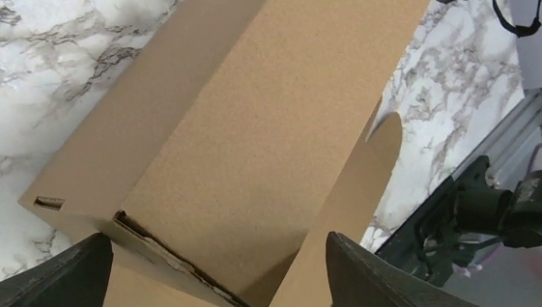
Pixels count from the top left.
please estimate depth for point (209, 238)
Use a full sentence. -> The estimated depth of point (209, 238) from the camera is 0.124 m.
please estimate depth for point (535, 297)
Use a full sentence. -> The estimated depth of point (535, 297) from the camera is 0.805 m.
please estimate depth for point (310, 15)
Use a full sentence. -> The estimated depth of point (310, 15) from the camera is 0.156 m.
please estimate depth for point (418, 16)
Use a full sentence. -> The estimated depth of point (418, 16) from the camera is 0.184 m.
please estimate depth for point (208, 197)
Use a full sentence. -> The estimated depth of point (208, 197) from the camera is 0.126 m.
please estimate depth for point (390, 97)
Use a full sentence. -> The estimated depth of point (390, 97) from the camera is 0.505 m.
